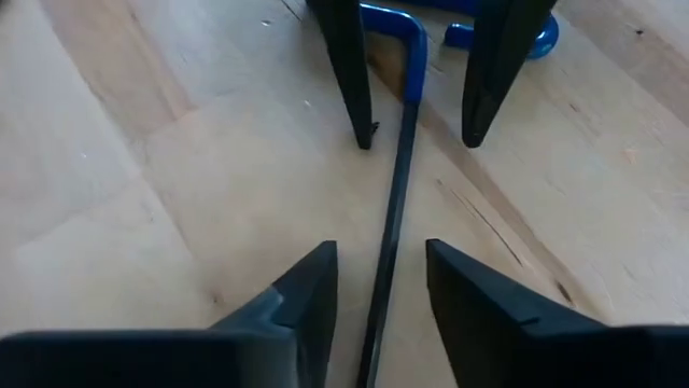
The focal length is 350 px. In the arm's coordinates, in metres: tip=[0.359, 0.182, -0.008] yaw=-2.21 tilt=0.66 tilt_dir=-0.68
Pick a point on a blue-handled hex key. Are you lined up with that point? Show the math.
Blue-handled hex key: at (393, 205)
Where the gripper would land, going straight down: (383, 255)
Error right in the picture ≈ 0.004 m
Error up in the picture ≈ 0.017 m
Picture right, in the arm's axes = (cos(yaw), sin(yaw)) = (cos(-2.21), sin(-2.21)) = (-0.597, -0.803)
Picture up, in the arm's axes = (-sin(yaw), cos(yaw)) = (0.803, -0.597)
Move = error right × picture right + error up × picture up = 0.004 × (-0.597, -0.803) + 0.017 × (0.803, -0.597) = (0.011, -0.013) m
New position = tip + move = (0.359, 0.182) + (0.011, -0.013) = (0.370, 0.169) m
Length of the move = √(0.011² + (-0.013)²) = 0.017 m
Lined up (within 0.02 m)? 0.017 < 0.02, so yes
